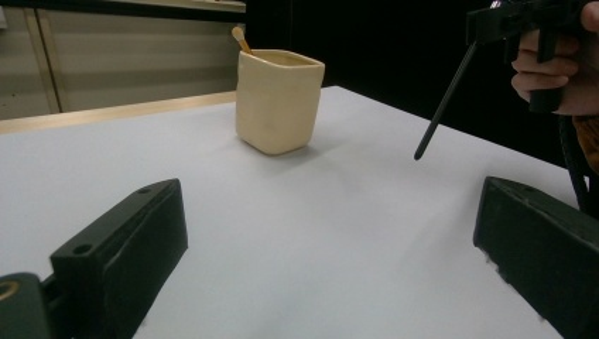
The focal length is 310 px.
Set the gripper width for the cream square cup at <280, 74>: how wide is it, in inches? From the image, the width of the cream square cup at <280, 74> is estimated at 4 inches.
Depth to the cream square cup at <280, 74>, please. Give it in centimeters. From the lens, the cream square cup at <280, 74> is about 32 centimeters away.
